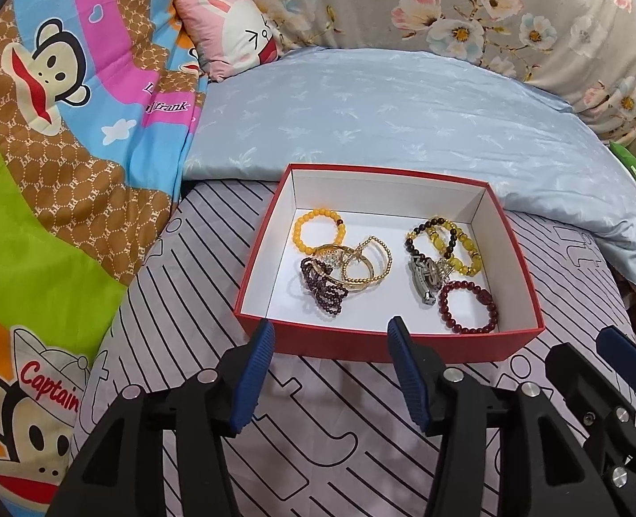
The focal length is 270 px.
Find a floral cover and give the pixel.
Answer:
(485, 16)

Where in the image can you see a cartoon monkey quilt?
(62,141)

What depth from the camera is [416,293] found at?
0.25 m

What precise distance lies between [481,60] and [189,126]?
3.441ft

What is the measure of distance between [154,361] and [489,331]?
1.036 ft

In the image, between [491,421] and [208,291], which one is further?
[208,291]

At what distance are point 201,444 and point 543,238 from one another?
16.44 inches

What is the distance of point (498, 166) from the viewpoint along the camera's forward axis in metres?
0.33

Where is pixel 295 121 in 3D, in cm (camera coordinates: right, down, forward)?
(-3.9, -22.7, 41.2)

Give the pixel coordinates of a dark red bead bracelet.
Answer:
(467, 307)

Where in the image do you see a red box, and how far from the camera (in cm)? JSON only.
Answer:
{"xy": [374, 344], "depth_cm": 17.3}

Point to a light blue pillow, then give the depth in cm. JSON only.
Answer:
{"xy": [396, 114], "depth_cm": 43.3}

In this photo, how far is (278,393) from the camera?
0.20 m

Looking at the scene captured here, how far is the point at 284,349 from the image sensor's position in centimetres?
20.8

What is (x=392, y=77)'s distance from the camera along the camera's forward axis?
0.61 m

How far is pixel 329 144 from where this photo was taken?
1.183 feet

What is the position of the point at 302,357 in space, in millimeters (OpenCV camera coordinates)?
(-13, 82, 217)

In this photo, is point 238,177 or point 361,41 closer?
point 238,177

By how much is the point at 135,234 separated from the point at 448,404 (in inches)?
15.58

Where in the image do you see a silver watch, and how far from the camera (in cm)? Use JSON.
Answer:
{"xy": [425, 276], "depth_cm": 25.0}

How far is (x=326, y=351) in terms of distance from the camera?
0.20m

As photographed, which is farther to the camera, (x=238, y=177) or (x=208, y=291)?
(x=238, y=177)

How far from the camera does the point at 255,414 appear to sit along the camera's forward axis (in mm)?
187
